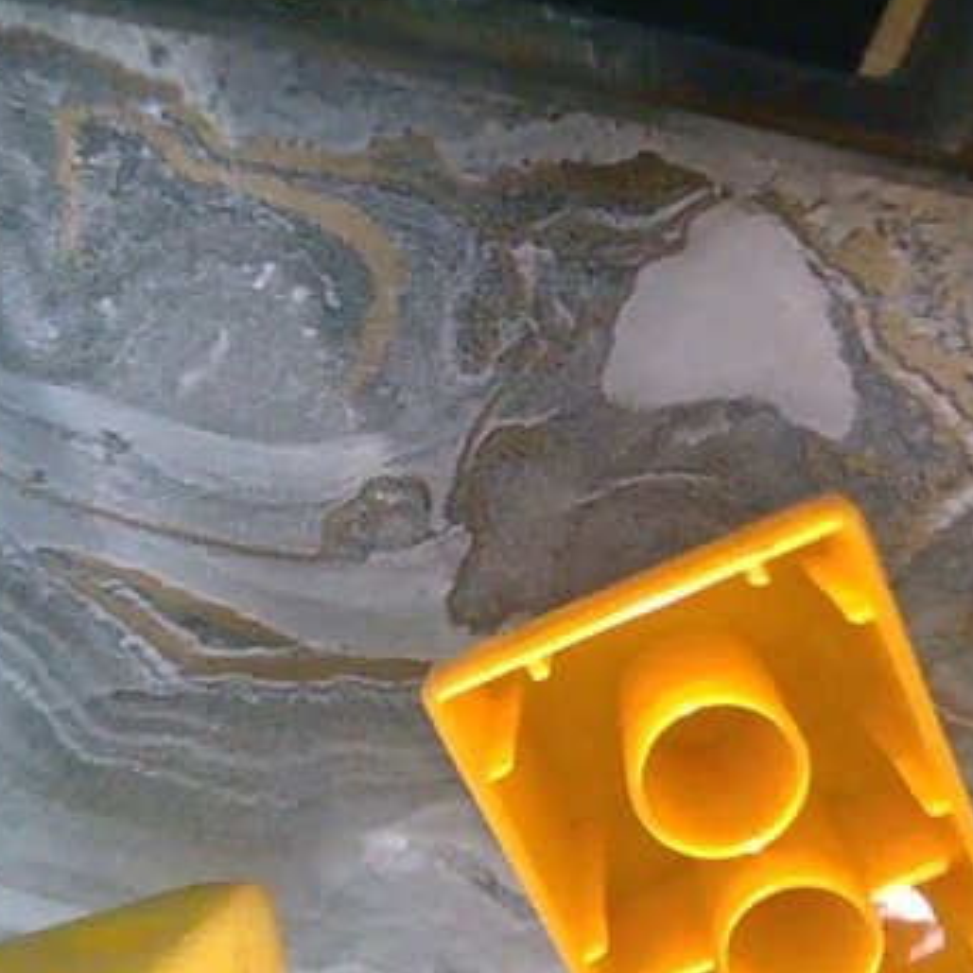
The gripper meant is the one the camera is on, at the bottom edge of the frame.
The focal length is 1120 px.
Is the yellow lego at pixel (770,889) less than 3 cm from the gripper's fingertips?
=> yep
